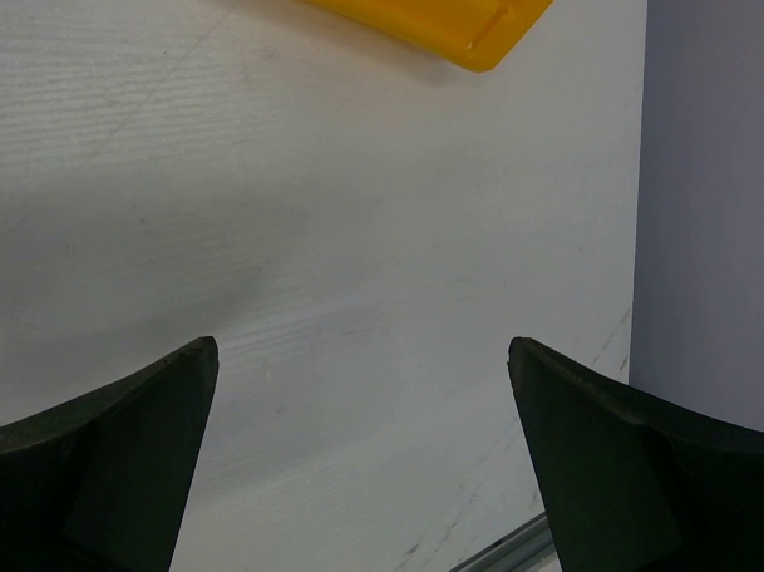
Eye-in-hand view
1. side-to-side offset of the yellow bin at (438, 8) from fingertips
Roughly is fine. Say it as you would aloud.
three centimetres to the right
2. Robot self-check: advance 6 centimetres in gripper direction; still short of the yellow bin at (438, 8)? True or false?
true
